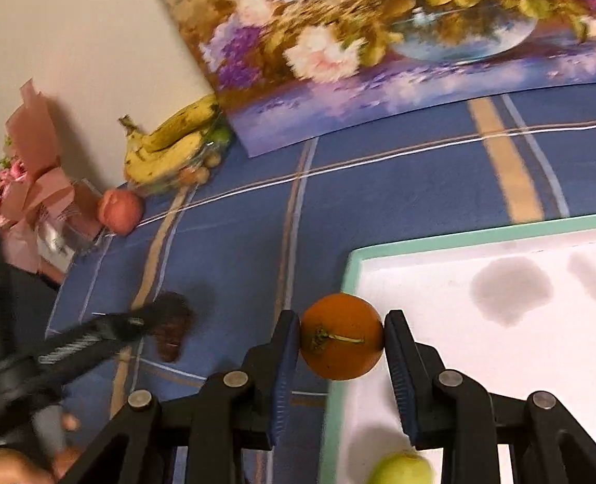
excess range of the spot at column 565, row 179 relative to the spot at column 418, row 375 - 0.109 m
excess range of the spot at column 85, row 300 relative to the spot at column 439, row 125 - 0.191 m
excess range of the spot at column 321, row 206 relative to the spot at column 530, row 416 - 0.253 m
excess range of the spot at column 128, row 381 relative to the smooth orange at column 341, row 337 - 0.208 m
